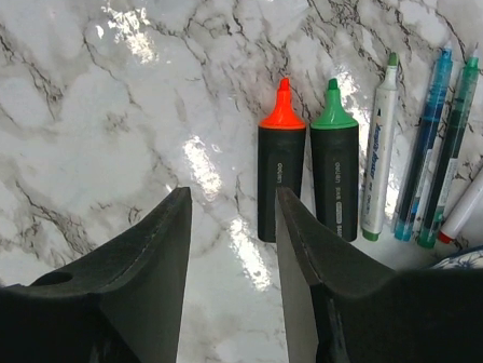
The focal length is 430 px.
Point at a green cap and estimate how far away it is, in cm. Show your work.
Pixel: (334, 118)
Endpoints: (334, 79), (334, 129)
Apparent size = 129 - 79 = 50 px
True size ≈ 2.7 cm
Depth = focal length · true size / apparent size = 430 · 2.7 / 50 = 23.2 cm
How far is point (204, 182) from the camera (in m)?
0.265
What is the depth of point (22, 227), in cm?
28.1
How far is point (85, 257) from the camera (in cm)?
9.0
